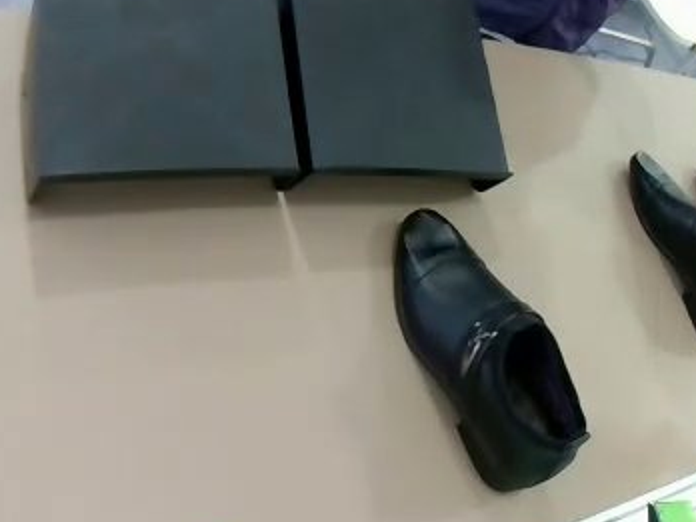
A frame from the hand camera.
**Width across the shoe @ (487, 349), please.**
104 mm.

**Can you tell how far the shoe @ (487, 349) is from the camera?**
569 mm.

